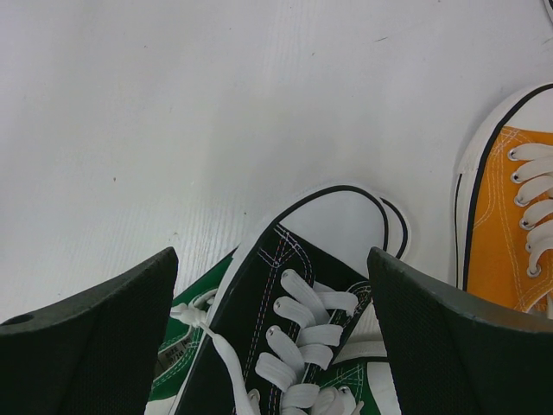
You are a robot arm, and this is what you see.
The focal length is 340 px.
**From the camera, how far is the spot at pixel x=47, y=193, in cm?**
~33.4 centimetres

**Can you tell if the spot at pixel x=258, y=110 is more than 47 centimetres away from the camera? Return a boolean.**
false

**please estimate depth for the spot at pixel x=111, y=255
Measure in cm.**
~31.6 centimetres

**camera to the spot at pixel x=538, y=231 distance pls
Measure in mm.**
~213 millimetres

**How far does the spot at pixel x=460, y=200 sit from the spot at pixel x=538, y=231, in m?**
~0.059 metres

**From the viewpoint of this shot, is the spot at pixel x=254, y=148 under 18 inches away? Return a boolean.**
true

